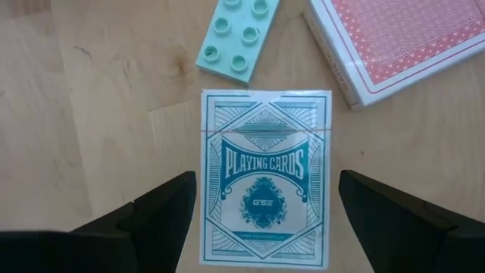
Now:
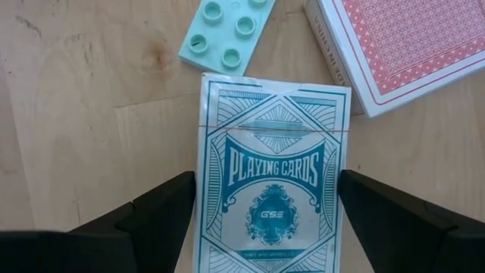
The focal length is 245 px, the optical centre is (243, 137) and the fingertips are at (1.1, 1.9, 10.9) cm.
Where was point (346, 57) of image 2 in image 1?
[340, 53]
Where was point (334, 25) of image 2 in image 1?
[327, 26]
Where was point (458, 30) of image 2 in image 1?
[448, 19]
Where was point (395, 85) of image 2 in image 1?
[388, 74]
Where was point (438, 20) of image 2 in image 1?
[428, 11]
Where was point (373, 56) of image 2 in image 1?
[364, 50]
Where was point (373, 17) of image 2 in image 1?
[364, 15]
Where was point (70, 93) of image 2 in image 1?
[114, 102]
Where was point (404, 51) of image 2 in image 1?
[395, 43]
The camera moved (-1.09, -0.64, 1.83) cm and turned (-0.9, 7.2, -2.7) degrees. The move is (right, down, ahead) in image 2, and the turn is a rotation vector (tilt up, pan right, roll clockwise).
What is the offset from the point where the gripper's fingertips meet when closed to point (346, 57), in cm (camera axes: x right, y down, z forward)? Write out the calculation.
In image 1: (340, 53)
Lens distortion: small
Without the rotation = (340, 53) rotated by (0.9, -7.2, 2.7) degrees = (310, 56)
Shift in x = 310 - 346 = -36 px
Pixels from centre = 310 - 243 = 67 px
Depth = (focal length * move right - pixels from centre * move ahead) / shift = (245 * (-1.09) - 67 * 1.83) / (-36) = (-267.05 - 122.61) / (-36) = -389.66 / (-36) = 10.8 cm
Right of the camera = (x - centre x) * depth / focal length = (346 - 243) * 10.8 / 245 = 4.5 cm
Down from the camera = (y - centre y) * depth / focal length = (57 - 137) * 10.8 / 245 = -3.5 cm
Offset = (right, down, depth) - fingertips = (4.5, -3.5, 10.8) - (1.1, 1.9, 10.9) = (3.4, -5.4, -0.1) cm
Between the fingers? no
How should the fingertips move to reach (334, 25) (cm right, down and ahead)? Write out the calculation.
In image 1: (327, 26)
Lens distortion: small
Without the rotation = (327, 26) rotated by (0.9, -7.2, 2.7) degrees = (299, 29)
Shift in x = 299 - 334 = -35 px
Pixels from centre = 299 - 243 = 56 px
Depth = (focal length * move right - pixels from centre * move ahead) / shift = (245 * (-1.09) - 56 * 1.83) / (-35) = (-267.05 - 102.48) / (-35) = -369.53 / (-35) = 10.6 cm
Right of the camera = (x - centre x) * depth / focal length = (334 - 243) * 10.6 / 245 = 3.9 cm
Down from the camera = (y - centre y) * depth / focal length = (25 - 137) * 10.6 / 245 = -4.8 cm
Offset = (right, down, depth) - fingertips = (3.9, -4.8, 10.6) - (1.1, 1.9, 10.9) = (2.8, -6.7, -0.3) cm
Between the fingers? no
